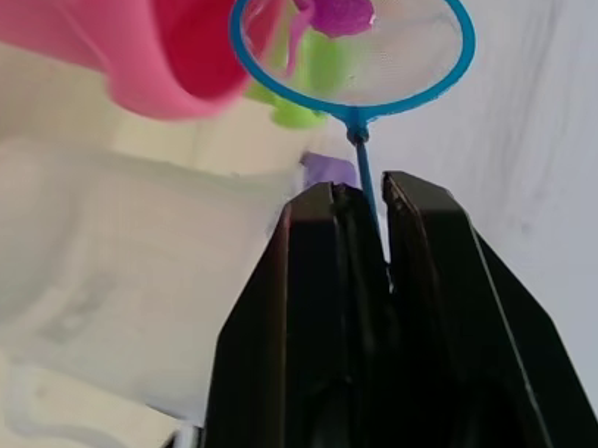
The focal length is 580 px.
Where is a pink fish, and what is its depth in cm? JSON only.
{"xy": [337, 8], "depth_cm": 18.5}
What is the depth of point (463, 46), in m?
0.178
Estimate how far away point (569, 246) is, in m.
0.737
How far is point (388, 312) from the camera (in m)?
0.070
